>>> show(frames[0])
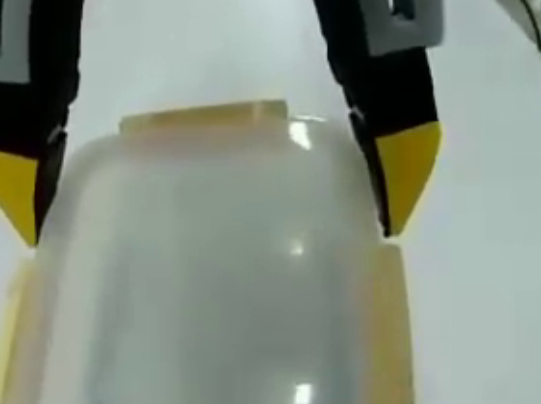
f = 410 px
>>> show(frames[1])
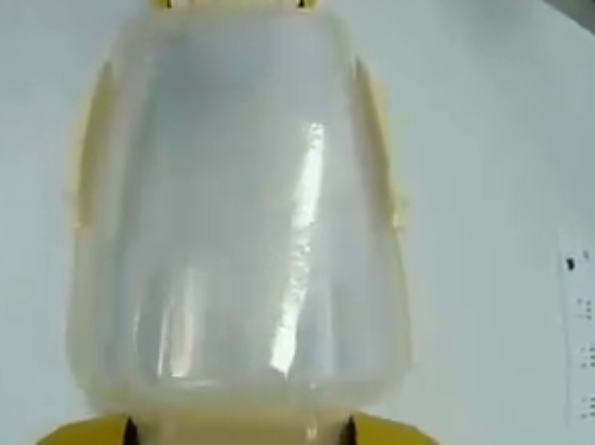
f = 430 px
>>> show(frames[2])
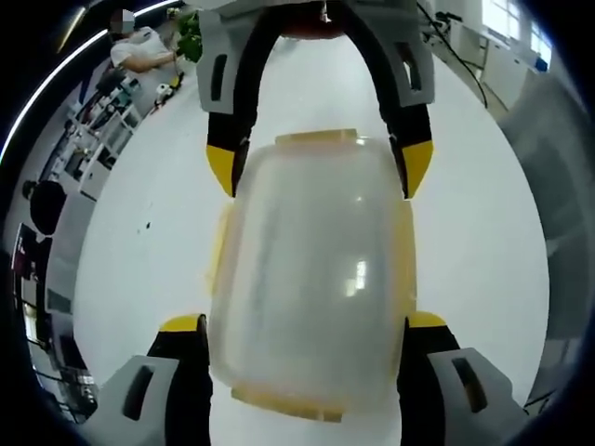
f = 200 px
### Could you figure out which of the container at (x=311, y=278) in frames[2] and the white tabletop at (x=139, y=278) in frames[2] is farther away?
The white tabletop

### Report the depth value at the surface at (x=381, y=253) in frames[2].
5.5 inches

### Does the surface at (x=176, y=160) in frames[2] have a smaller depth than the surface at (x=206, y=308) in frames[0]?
No

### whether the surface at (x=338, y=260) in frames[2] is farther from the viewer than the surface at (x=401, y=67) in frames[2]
Yes

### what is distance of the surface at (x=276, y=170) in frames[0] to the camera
7.7 inches

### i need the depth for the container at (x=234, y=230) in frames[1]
7.7 inches

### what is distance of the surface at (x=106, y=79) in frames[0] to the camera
11.5 inches

